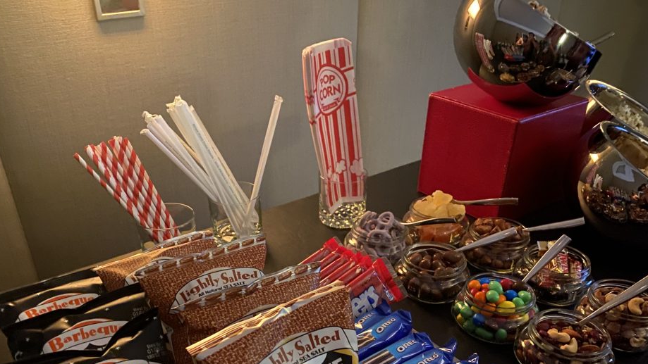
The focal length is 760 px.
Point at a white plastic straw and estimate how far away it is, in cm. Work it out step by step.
Location: (263, 156)
Opposite edges: (247, 224), (278, 96)
Apparent size = √((278 - 247)² + (224 - 96)²) = 132 px
Real size ≈ 15.8 cm
Distance = focal length × real size / apparent size = 760 × 15.8 / 132 = 91.0 cm
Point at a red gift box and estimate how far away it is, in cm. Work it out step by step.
Location: (499, 149)
Opposite edges: (424, 146), (574, 151)
Apparent size = √((574 - 424)² + (151 - 146)²) = 150 px
Real size ≈ 19.9 cm
Distance = focal length × real size / apparent size = 760 × 19.9 / 150 = 100.8 cm
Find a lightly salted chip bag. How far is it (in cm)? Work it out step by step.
Location: (197, 286)
Opposite edges: (170, 343), (260, 234)
Apparent size = √((260 - 170)² + (343 - 234)²) = 141 px
Real size ≈ 12.4 cm
Distance = focal length × real size / apparent size = 760 × 12.4 / 141 = 66.8 cm
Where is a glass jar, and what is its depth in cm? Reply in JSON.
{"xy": [560, 358], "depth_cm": 71.7}
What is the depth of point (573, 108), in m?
0.986
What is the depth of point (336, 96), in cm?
97.2
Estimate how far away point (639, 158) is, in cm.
86.9
